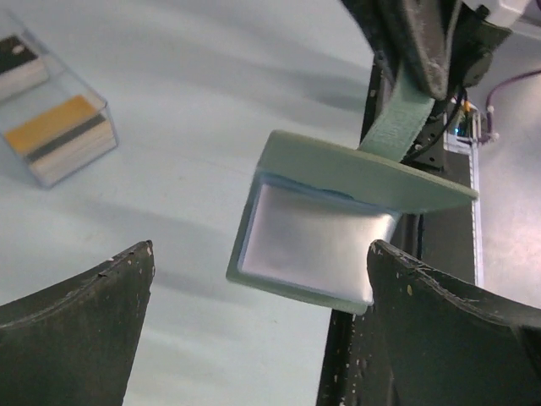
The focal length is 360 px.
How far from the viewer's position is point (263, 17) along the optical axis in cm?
55.8

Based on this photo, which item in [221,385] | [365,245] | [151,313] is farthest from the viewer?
[151,313]

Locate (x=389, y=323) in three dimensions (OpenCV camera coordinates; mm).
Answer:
(40, 41, 124)

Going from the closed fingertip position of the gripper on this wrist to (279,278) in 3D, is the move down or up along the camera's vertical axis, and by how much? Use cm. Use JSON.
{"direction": "down", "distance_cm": 3.0}

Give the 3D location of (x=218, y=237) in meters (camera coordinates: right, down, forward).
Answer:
(-0.052, 0.035, 0.366)

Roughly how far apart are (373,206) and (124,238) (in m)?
0.241

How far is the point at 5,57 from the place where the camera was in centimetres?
40.4

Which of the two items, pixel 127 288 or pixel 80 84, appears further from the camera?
pixel 80 84

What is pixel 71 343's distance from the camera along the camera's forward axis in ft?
0.277

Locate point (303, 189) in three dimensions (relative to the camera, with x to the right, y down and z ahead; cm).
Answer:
(2.1, -0.9, 23.1)

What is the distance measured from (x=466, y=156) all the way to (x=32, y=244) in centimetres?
49.6

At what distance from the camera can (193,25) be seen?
0.525 meters

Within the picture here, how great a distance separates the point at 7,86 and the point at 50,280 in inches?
9.39

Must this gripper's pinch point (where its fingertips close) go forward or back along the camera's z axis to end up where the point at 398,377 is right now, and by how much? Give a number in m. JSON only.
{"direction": "back", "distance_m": 0.033}

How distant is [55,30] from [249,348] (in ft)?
1.584

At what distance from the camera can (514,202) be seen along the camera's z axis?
43.5 cm

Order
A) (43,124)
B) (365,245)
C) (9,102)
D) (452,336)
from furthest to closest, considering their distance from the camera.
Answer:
(9,102) > (43,124) > (365,245) > (452,336)

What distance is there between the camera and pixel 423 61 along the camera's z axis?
0.145 m

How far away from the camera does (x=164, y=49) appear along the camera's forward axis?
1.616 feet

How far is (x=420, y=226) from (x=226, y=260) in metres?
0.215

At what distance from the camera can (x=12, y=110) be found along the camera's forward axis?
407mm

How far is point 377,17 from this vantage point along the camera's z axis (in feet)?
0.470

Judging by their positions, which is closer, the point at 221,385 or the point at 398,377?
the point at 398,377

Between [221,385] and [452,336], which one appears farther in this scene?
[221,385]

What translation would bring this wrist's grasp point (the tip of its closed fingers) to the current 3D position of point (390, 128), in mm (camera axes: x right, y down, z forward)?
(58, -52, 14)

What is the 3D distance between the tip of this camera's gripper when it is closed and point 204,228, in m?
0.227

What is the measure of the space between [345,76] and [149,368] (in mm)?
433
